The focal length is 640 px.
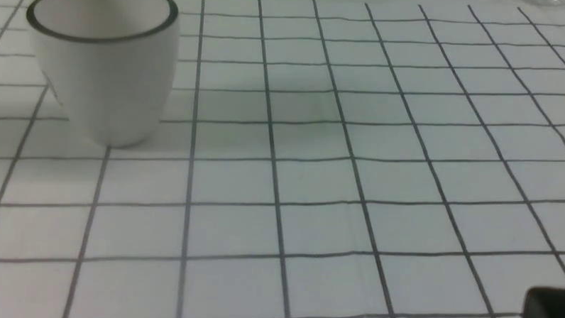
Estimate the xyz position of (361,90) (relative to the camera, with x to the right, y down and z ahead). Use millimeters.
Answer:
(56, -48, 450)

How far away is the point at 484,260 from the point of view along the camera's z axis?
1.046ft

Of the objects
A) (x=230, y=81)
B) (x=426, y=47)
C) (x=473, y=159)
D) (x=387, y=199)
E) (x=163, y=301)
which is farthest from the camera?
(x=426, y=47)

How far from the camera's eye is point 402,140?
402mm

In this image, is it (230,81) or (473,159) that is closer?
(473,159)

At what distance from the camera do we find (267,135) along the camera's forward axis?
15.78 inches

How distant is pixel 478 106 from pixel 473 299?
182 millimetres

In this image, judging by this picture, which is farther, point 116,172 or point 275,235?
point 116,172

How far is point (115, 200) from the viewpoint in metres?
0.35

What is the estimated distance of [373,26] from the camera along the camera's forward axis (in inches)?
21.03

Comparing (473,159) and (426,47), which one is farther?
(426,47)

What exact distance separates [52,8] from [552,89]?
338mm

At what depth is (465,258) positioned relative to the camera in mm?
319

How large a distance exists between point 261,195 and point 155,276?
77 mm

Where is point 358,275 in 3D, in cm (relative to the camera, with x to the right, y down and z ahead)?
(3.7, 5.7, 30.8)

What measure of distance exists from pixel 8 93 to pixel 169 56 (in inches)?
5.22

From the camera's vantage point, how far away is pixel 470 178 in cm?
37.3

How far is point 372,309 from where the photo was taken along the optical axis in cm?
29.1

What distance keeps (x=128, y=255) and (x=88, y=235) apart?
0.083ft

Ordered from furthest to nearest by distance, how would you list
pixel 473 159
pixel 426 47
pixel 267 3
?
pixel 267 3 > pixel 426 47 > pixel 473 159

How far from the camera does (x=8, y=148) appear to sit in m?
0.38

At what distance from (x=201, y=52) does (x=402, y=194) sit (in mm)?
205

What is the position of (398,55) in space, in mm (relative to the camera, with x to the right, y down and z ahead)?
(90, -81, 495)
